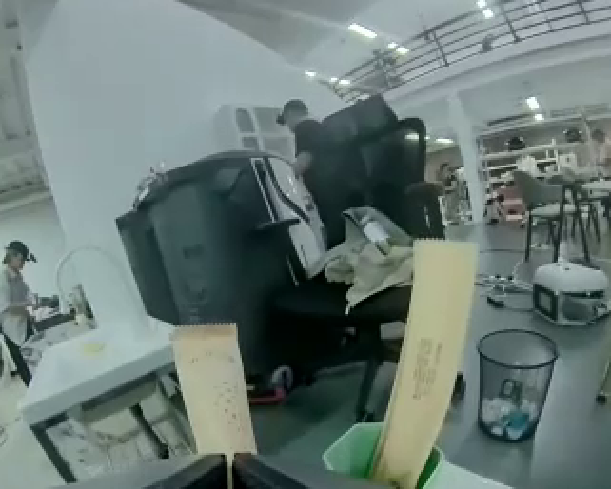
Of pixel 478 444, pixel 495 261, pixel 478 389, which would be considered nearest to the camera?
pixel 478 444

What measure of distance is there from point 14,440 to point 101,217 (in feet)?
7.04

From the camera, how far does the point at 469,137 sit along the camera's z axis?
199.29 inches

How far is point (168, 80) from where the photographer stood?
2.38m

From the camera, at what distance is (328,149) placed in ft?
4.49

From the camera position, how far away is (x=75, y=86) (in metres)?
1.23

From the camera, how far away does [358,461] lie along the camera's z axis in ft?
0.55

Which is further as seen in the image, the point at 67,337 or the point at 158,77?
the point at 158,77

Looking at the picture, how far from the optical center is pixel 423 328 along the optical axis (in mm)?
163

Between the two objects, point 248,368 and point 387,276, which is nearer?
point 387,276

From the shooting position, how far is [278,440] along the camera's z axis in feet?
2.87

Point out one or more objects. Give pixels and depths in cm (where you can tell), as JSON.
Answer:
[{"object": "green cup", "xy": [356, 451], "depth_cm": 17.0}, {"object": "paper-wrapped toiletry packet", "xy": [216, 394]}]

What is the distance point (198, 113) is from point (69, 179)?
1629 mm

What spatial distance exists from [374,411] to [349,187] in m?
0.91

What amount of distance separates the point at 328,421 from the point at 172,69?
3.04 m

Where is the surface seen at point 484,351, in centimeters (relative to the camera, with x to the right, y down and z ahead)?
(55.9, 29.1, 80.9)

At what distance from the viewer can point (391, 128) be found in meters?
1.21

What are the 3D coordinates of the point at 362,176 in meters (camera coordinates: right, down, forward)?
(0.243, -0.290, 1.273)
